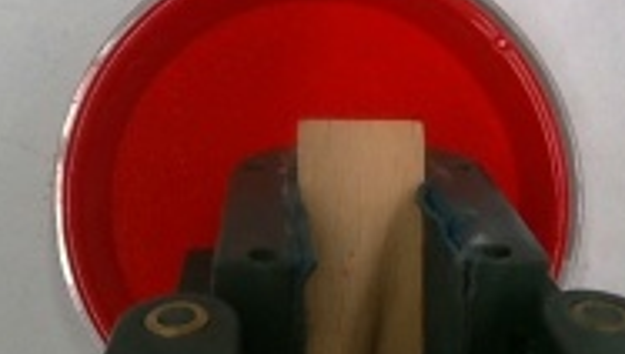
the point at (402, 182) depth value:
9 centimeters
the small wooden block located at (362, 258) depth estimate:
9 centimeters
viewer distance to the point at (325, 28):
11 centimeters
